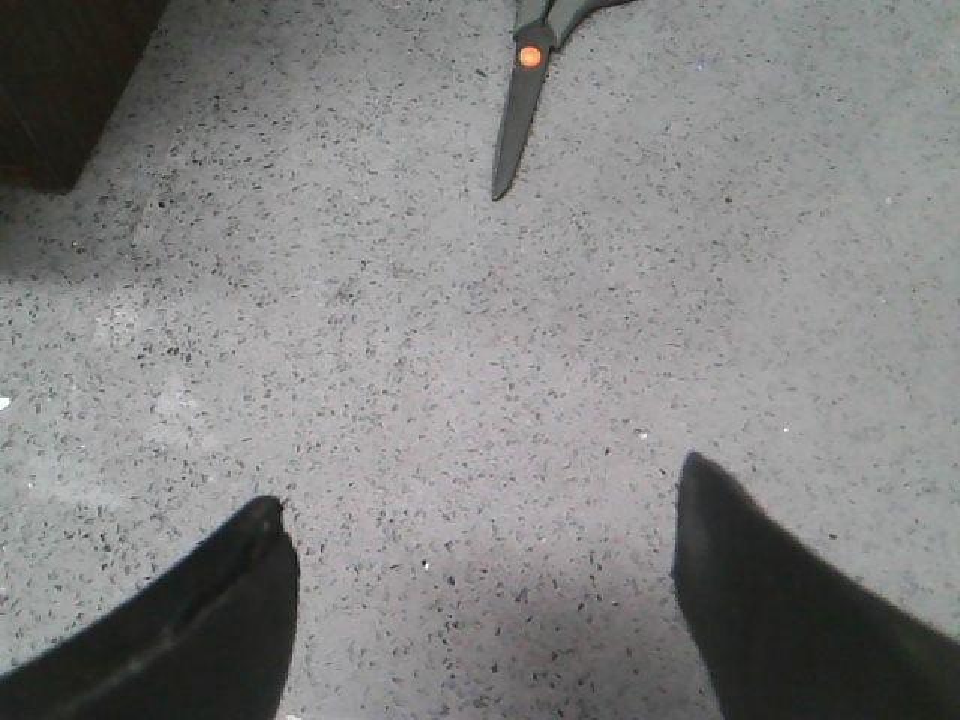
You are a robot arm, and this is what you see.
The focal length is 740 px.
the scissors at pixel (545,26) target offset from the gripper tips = right: 0.028 meters, then up: 0.088 meters, then forward: 0.282 meters
